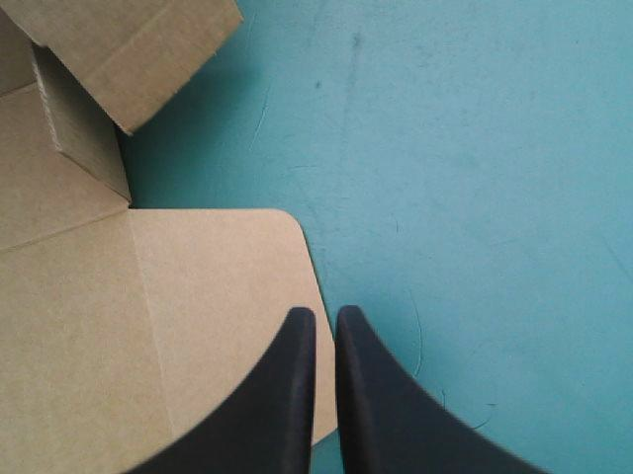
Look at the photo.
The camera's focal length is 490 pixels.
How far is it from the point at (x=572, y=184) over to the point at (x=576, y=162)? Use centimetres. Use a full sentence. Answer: In the real scene, the point at (x=572, y=184) and the point at (x=576, y=162) are separated by 1.3 centimeters, point to point.
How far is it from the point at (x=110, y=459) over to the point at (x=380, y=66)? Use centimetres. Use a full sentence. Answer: In the real scene, the point at (x=110, y=459) and the point at (x=380, y=66) are separated by 28.0 centimeters, point to point.
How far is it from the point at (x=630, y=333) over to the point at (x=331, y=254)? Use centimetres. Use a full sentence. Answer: In the real scene, the point at (x=630, y=333) and the point at (x=331, y=254) are separated by 16.5 centimeters, point to point.
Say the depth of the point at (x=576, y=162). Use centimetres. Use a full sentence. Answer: The range from the camera to the point at (x=576, y=162) is 28.3 centimeters.
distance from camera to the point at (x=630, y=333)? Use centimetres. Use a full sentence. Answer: The camera's distance to the point at (x=630, y=333) comes out to 26.2 centimeters.
